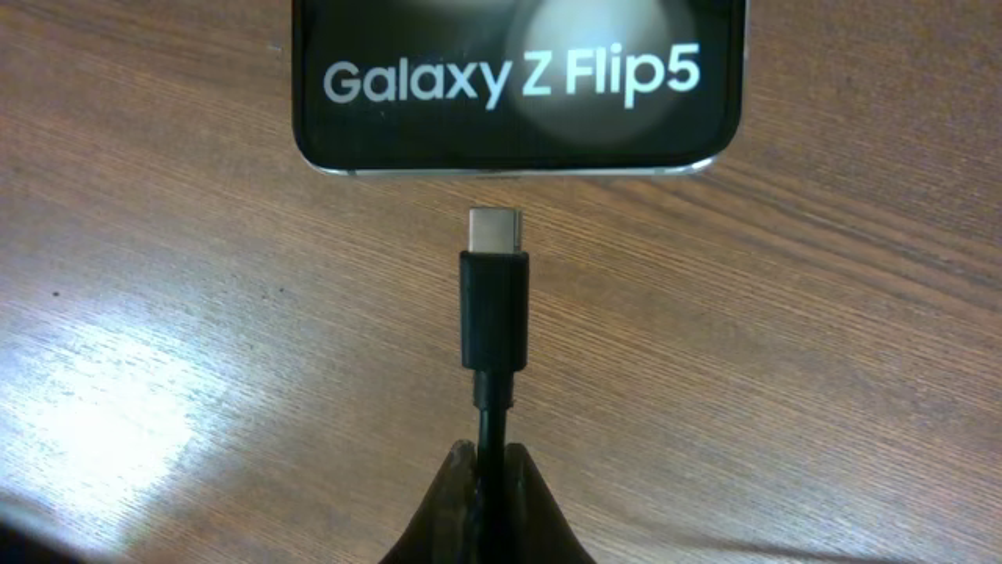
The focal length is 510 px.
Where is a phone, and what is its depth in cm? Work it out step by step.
Position in the image: (540, 86)
Edges: (293, 86), (742, 86)
Size in pixels = 742 − 293 = 449 px
Actual size ≈ 6.4 cm
Distance = focal length × actual size ÷ size in pixels = 510 × 6.4 ÷ 449 = 7.3 cm
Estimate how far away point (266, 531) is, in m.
0.29
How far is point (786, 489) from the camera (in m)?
0.25
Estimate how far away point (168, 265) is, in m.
0.31
